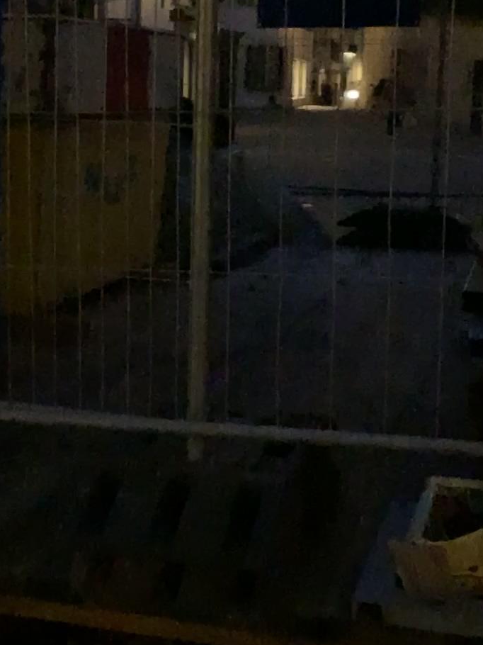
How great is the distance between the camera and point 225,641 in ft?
6.83

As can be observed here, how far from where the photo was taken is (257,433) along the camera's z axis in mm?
2120

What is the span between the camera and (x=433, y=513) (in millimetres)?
2453

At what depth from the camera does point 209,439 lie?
2154 mm

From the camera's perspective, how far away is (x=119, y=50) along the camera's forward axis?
12.4 ft
